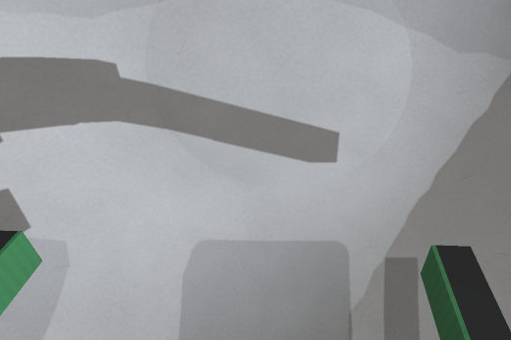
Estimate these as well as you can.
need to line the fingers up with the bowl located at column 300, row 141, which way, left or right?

right

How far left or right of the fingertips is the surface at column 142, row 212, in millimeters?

37 millimeters left

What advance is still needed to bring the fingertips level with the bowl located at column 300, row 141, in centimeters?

around 3.8 centimeters

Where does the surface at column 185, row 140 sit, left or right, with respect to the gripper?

left

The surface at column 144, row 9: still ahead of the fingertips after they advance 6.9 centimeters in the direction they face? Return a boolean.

false

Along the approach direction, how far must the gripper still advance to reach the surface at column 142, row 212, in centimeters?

around 2.6 centimeters

